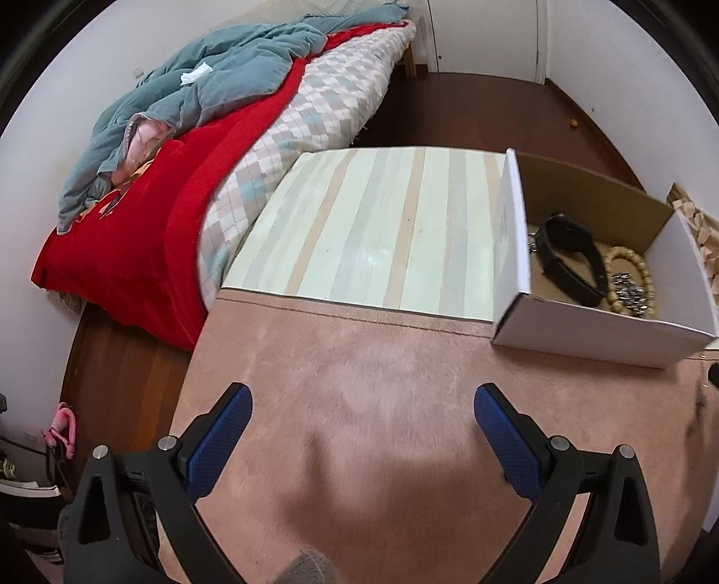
Question: How far is the black strap @ (571, 256) from where the picture was taken?
[A] 182 mm
[B] 347 mm
Answer: [A] 182 mm

Question: How far is the white cardboard box @ (579, 327) from where the picture was taken?
[A] 58 mm
[B] 113 mm
Answer: [B] 113 mm

Question: How far is the red blanket @ (134, 234) from where the picture was taken?
[A] 184 mm
[B] 262 mm
Answer: [B] 262 mm

Question: How far is the spot at pixel (327, 456) from where the picture was taken?
[A] 68 mm
[B] 158 mm
[C] 103 mm
Answer: [B] 158 mm

Question: How far is the spot at pixel (328, 287) from where the picture was taken?
[A] 105 mm
[B] 216 mm
[C] 51 mm
Answer: [B] 216 mm

Question: How far is the pink mat @ (359, 359) from where the picture was taken?
[A] 185 mm
[B] 74 mm
[C] 47 mm
[D] 117 mm
Answer: [A] 185 mm

